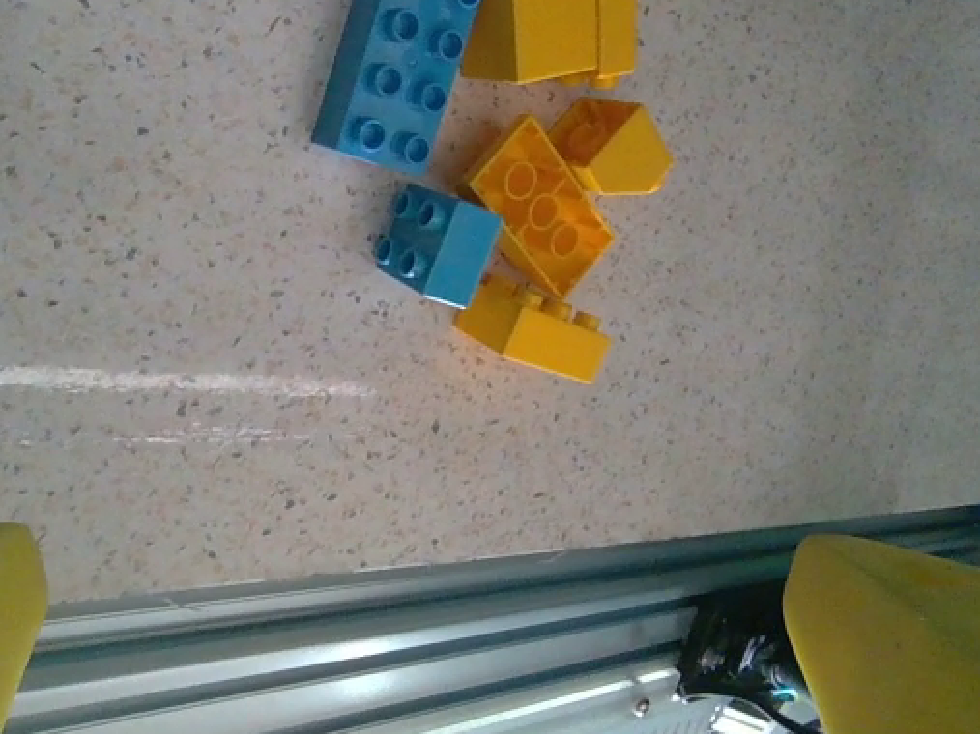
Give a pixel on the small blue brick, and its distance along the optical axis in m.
(437, 244), 0.232 m

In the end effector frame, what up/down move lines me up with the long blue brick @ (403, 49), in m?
0.037 up

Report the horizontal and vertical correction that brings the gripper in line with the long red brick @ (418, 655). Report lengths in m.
Can't see any long red brick

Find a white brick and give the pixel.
Not found

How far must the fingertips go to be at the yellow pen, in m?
No yellow pen in this image

